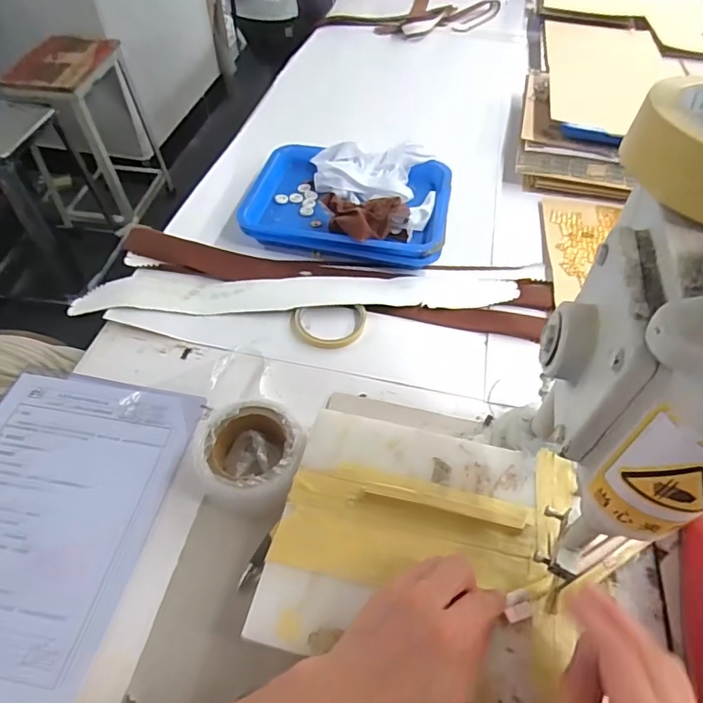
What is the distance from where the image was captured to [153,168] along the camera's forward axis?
5.756ft

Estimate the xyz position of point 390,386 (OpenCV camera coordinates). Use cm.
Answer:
(4.5, 4.0, 57.3)

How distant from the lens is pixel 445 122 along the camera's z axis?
2.955 ft

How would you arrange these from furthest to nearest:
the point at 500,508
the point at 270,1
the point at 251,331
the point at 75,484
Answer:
1. the point at 270,1
2. the point at 251,331
3. the point at 75,484
4. the point at 500,508

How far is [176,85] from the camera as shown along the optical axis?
1.753 meters

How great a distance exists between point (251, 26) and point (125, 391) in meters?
1.038

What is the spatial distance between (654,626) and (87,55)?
1736mm

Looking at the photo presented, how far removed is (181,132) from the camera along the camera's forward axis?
184.9cm

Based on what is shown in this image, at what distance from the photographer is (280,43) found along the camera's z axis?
118.7 centimetres

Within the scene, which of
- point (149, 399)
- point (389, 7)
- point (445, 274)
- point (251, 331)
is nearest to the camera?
point (149, 399)

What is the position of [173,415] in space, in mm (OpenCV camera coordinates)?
(-189, 68, 533)

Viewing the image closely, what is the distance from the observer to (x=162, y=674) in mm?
388

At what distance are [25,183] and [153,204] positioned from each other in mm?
517

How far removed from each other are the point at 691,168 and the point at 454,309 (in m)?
0.405

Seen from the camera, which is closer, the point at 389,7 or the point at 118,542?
the point at 118,542

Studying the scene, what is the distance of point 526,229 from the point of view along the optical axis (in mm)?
728

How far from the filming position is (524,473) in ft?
1.434

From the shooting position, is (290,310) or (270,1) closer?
(290,310)

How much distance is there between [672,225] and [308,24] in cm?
117.8

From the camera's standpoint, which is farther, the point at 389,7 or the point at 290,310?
the point at 389,7

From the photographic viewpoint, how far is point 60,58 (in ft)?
4.440

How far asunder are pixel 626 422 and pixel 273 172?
0.645m

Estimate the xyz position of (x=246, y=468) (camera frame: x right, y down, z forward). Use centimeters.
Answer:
(-10.1, 11.3, 48.5)
